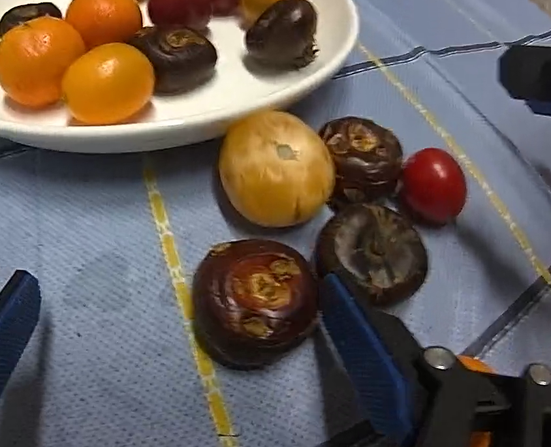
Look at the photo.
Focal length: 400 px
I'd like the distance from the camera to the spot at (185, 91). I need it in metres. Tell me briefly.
I'd estimate 0.188 meters.
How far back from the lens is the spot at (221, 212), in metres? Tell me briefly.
The depth is 0.158 meters.
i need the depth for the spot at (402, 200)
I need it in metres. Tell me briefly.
Close to 0.168 meters.
